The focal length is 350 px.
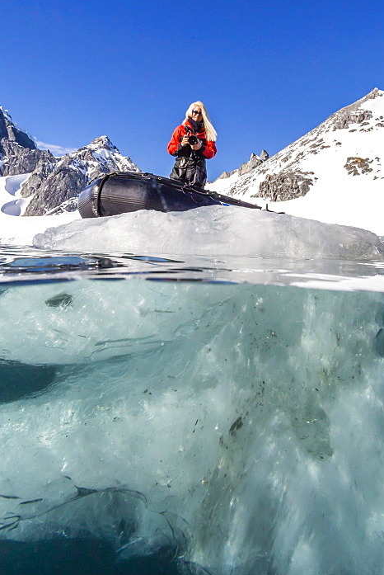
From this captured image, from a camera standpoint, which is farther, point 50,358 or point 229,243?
point 229,243

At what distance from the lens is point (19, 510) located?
1933 millimetres

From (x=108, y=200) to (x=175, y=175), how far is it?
1.73 meters

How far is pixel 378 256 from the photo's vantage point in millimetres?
5439

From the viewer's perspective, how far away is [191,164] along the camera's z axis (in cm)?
732

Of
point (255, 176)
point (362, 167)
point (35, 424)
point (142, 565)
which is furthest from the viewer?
point (255, 176)

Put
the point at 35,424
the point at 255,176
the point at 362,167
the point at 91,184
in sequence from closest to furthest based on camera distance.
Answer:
the point at 35,424
the point at 91,184
the point at 362,167
the point at 255,176

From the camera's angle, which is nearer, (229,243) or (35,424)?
(35,424)

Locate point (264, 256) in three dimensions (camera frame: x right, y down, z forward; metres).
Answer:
(0.96, -0.43, 4.68)

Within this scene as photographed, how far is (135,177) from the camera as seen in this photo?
651cm

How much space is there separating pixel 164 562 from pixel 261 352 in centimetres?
115

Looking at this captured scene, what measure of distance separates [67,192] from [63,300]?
4700cm

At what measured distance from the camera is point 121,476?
2014 millimetres

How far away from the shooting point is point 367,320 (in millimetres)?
2342

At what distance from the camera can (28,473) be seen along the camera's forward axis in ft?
6.62

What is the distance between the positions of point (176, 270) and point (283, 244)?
7.82 ft

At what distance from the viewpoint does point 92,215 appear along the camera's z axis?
22.6 feet

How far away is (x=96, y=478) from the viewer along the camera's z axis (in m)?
2.02

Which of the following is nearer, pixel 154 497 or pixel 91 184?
pixel 154 497

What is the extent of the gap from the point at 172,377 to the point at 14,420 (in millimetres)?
969

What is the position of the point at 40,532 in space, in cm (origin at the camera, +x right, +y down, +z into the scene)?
(-74, 118, 189)

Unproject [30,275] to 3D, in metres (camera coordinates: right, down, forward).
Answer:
(-1.24, -0.10, 2.73)

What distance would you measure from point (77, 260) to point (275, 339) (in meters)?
2.25
